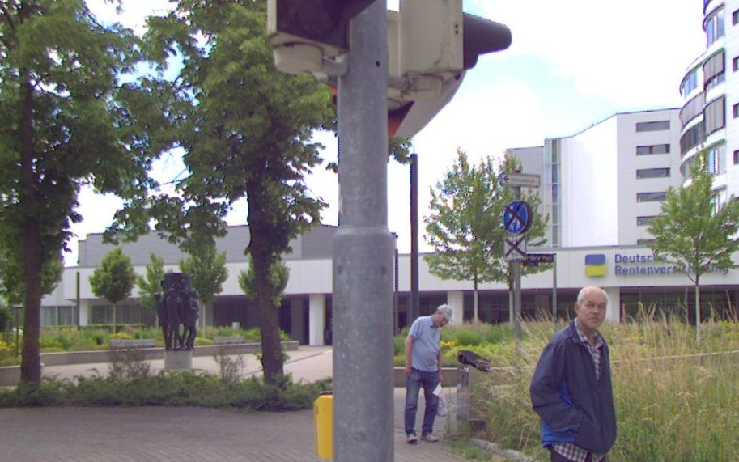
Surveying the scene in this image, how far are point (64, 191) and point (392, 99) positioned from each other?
15573mm

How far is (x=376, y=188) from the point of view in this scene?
99.8 inches

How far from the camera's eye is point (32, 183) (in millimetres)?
16294

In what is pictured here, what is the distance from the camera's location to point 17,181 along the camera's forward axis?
15574mm

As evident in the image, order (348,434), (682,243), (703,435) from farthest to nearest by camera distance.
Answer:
(682,243)
(348,434)
(703,435)

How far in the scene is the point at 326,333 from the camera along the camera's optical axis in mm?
56118

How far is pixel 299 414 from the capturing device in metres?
12.4

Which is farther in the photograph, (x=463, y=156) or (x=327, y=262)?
(x=327, y=262)

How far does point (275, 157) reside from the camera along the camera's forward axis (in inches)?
593

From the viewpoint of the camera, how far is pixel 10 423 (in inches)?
442

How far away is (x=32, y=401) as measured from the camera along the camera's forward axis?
13.6 metres

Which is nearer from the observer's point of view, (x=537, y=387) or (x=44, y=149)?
(x=537, y=387)

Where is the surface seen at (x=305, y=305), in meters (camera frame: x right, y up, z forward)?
(-5.35, -6.00, 66.30)

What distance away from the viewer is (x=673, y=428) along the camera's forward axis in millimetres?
5838

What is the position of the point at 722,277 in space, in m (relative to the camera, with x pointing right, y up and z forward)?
(20.51, -2.71, 47.98)

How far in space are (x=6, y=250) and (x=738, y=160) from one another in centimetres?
5546

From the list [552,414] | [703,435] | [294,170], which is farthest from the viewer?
[294,170]

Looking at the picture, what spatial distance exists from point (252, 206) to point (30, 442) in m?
7.33

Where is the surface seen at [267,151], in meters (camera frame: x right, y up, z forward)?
(-1.86, 1.36, 14.58)

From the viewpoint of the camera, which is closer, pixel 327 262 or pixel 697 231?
pixel 697 231

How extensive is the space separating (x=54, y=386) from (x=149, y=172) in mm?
4969

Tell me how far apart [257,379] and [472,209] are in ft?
41.4

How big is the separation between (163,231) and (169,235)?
203 mm
